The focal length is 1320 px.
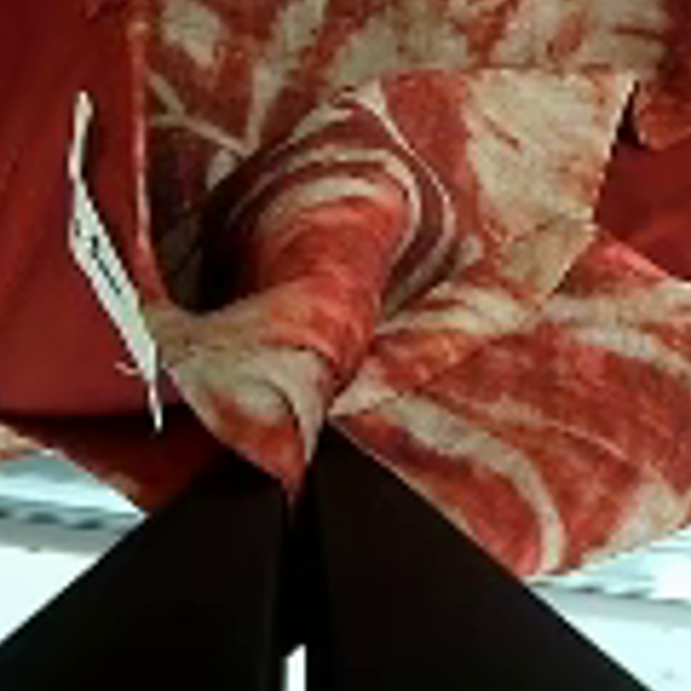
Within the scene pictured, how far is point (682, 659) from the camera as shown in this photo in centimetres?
42.8

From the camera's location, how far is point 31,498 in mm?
414

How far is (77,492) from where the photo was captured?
413 mm

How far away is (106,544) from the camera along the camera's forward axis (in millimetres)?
417
